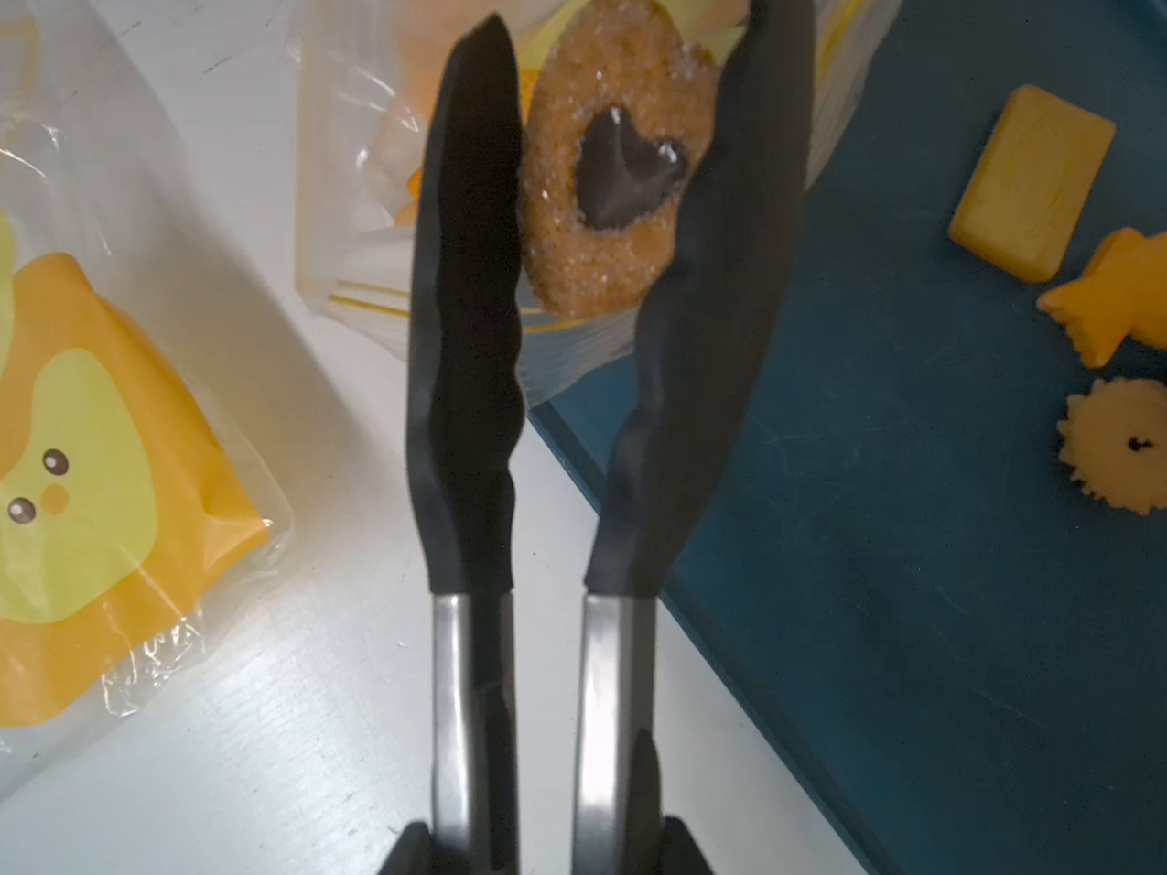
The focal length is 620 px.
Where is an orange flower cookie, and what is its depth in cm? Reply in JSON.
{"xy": [1126, 440], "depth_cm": 20.3}
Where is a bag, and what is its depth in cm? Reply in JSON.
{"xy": [9, 509], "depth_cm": 18.3}
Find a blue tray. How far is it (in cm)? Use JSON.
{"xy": [1077, 707], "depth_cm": 20.5}
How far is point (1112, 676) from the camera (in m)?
0.206
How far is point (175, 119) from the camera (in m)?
0.222
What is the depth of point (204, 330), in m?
0.218
